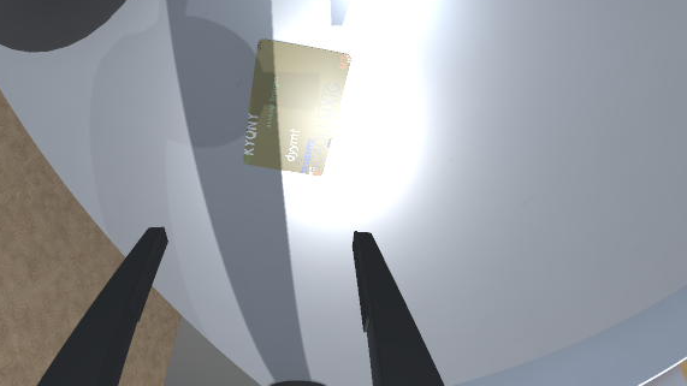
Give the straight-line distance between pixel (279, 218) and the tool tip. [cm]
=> About 13.9 cm
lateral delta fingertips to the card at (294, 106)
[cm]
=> Right by 1.2 cm
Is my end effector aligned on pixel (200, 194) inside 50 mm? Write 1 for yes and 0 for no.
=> 0
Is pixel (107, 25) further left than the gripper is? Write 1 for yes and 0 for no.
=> 1
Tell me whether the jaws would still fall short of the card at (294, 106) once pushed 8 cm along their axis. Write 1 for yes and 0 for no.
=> 1
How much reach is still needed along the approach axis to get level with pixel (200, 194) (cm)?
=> About 11.2 cm
